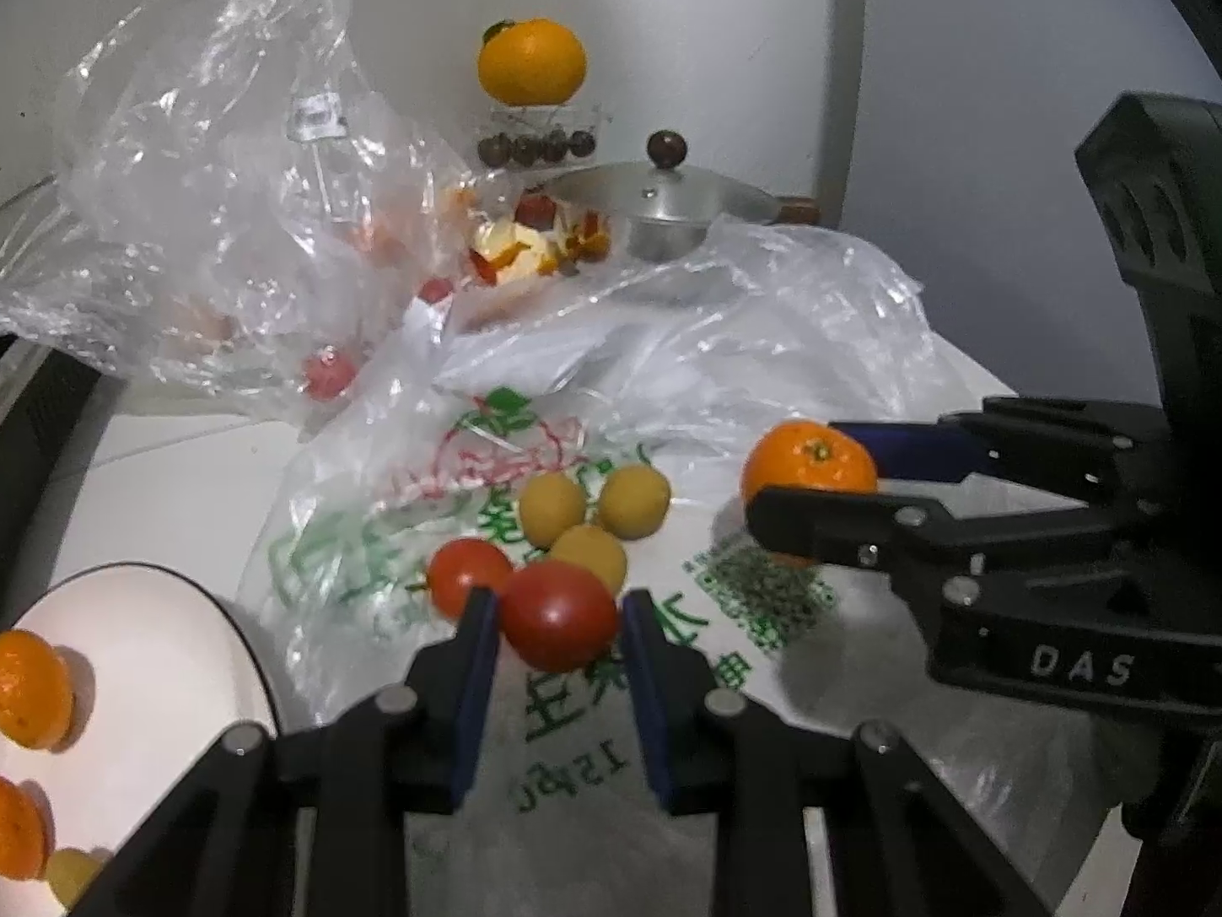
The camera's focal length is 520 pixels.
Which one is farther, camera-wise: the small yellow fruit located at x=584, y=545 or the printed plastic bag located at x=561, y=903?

the small yellow fruit

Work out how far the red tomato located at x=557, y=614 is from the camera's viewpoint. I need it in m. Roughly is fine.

0.11 m

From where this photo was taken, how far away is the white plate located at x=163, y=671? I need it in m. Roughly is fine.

0.13 m

